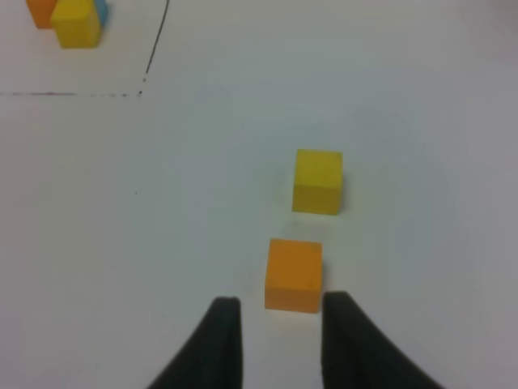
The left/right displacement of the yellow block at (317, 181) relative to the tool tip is 5.4cm to the right.
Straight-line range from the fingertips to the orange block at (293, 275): 24.5cm.
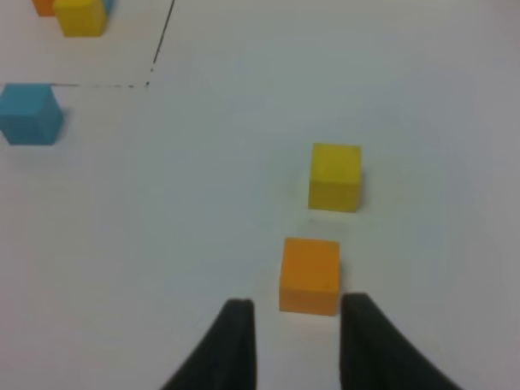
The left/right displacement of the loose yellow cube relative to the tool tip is 5.3cm to the right.
